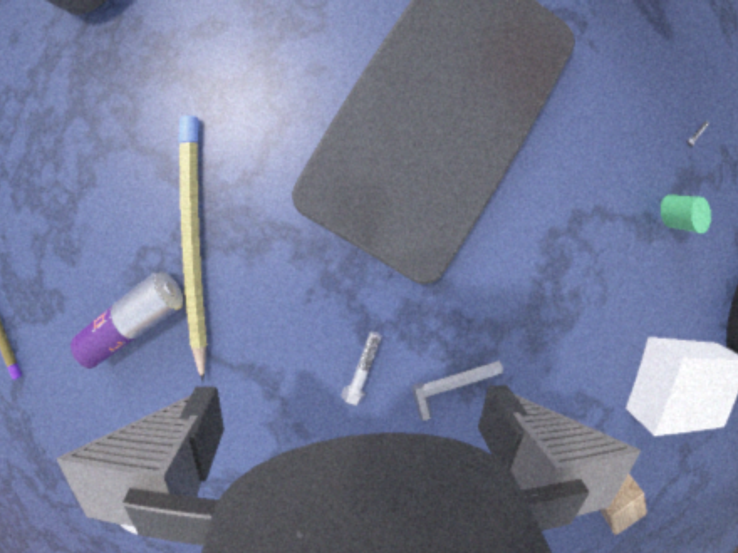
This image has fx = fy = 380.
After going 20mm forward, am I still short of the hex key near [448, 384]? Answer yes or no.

Yes

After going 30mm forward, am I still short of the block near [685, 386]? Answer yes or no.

No

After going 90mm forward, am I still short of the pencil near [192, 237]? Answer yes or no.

No

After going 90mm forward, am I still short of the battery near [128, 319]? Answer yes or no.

No

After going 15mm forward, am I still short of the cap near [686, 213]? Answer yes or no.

Yes

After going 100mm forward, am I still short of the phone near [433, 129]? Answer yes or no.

No

